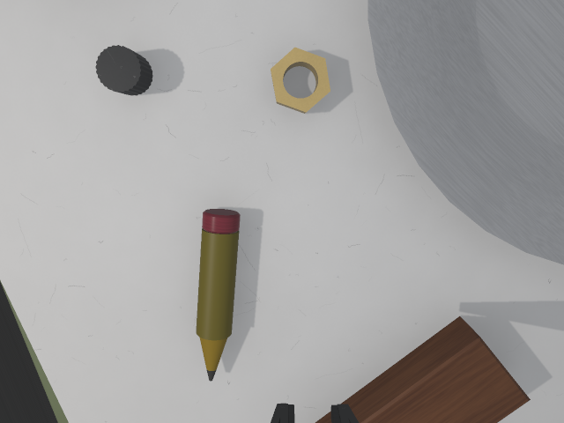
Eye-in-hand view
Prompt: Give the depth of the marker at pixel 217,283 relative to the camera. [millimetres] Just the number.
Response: 211

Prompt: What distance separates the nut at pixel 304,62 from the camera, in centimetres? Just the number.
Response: 19.8

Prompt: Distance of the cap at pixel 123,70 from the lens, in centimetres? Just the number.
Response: 19.3

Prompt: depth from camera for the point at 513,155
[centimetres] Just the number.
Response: 21.0

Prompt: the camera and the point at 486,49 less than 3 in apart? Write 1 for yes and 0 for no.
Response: 0

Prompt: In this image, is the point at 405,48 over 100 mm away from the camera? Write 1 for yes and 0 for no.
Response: 1

